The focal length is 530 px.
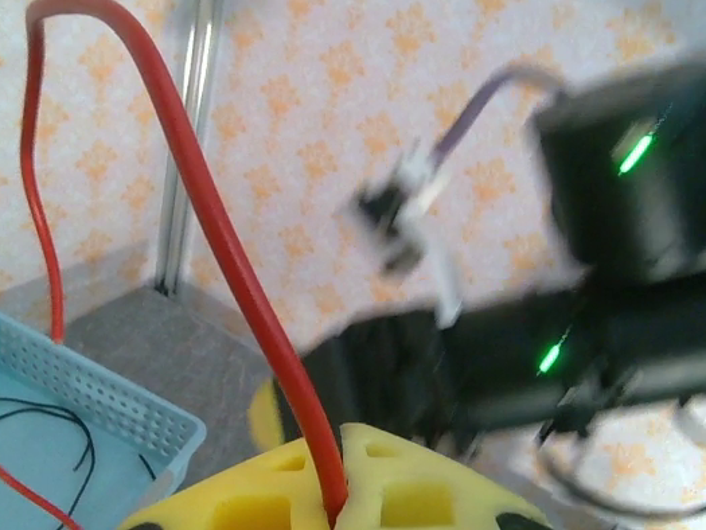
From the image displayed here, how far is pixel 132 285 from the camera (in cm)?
80.3

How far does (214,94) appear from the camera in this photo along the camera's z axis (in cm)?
71.5

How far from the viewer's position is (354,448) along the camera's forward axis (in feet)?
0.267

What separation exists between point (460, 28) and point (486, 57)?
40mm

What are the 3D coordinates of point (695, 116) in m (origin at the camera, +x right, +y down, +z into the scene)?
(0.105, -0.045, 0.163)

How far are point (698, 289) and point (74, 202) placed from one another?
0.651 metres

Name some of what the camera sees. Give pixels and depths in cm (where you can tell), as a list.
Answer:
- thin red cable (227, 252)
- light blue plastic basket (101, 393): 55.6 cm

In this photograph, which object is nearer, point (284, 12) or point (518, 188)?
point (518, 188)

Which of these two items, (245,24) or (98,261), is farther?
(98,261)

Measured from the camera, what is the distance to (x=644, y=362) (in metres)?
0.194

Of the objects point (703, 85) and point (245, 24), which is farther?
point (245, 24)

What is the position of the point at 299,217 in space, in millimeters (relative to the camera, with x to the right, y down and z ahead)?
(-74, -66, 725)

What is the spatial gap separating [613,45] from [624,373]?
0.424 m

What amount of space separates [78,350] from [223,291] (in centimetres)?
23.6

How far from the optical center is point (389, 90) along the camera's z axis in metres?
0.611

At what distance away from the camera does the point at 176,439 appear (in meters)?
0.542

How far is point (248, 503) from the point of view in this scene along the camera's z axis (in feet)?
0.233

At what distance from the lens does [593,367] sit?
201 millimetres
